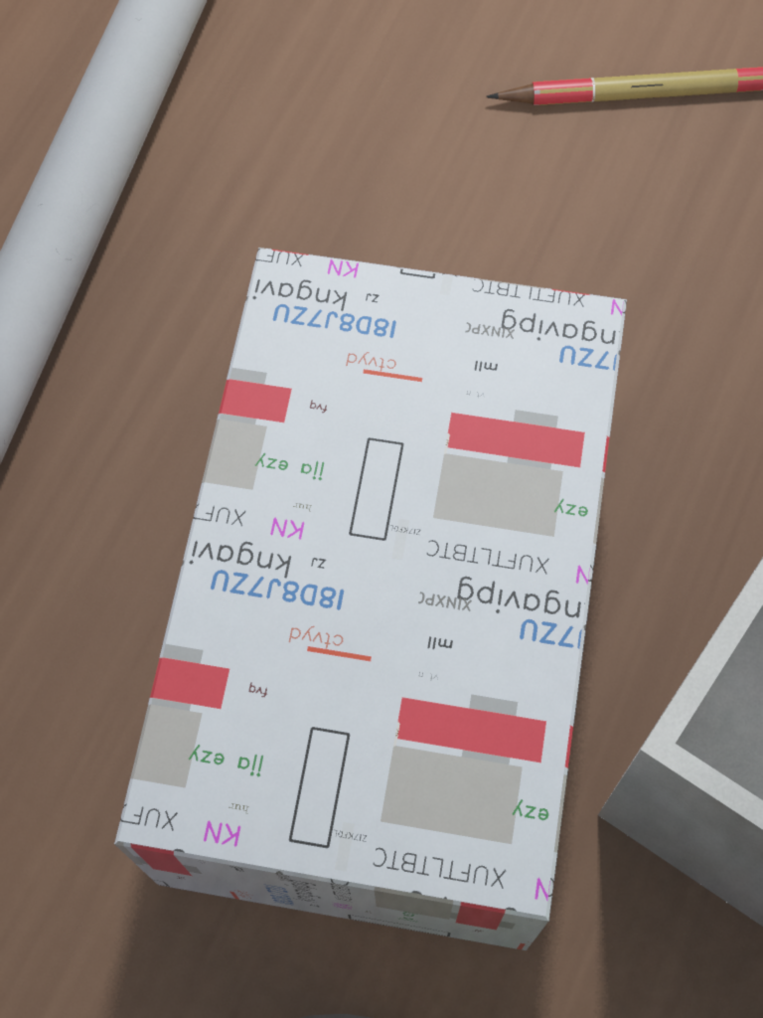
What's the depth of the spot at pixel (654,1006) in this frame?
36.3 cm from the camera.
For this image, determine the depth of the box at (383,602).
Its depth is about 33.9 cm.
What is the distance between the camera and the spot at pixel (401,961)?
The depth is 36.8 cm.
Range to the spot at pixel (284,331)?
36.7 cm.
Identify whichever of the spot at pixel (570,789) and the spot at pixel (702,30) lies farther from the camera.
My answer is the spot at pixel (702,30).
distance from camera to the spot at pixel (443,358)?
The spot at pixel (443,358) sits about 36.3 cm away.
